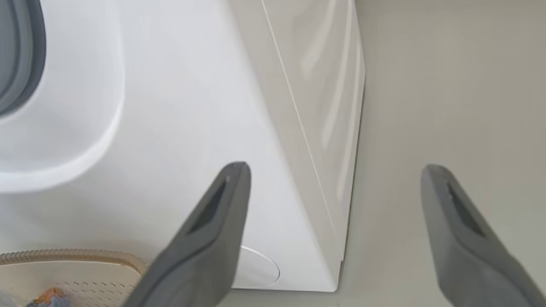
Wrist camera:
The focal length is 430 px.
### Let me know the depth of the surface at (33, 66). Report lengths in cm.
33.7 centimeters

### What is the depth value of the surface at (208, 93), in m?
0.289 meters

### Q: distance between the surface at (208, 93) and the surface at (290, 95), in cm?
7.0 centimeters

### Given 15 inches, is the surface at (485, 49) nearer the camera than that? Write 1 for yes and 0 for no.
0

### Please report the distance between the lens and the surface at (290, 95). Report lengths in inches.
13.0 inches

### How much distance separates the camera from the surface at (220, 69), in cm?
27.2 centimeters

